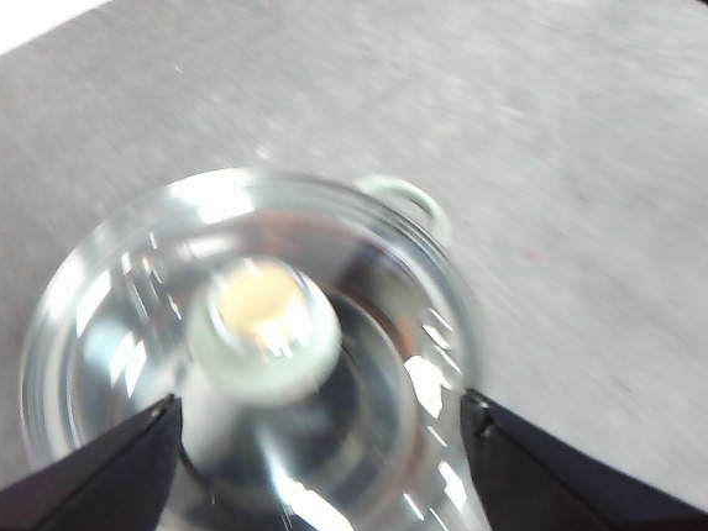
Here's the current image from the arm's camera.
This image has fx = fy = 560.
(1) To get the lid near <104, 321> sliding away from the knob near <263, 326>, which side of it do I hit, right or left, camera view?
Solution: right
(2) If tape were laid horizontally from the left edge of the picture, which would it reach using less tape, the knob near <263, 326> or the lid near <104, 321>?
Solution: the lid
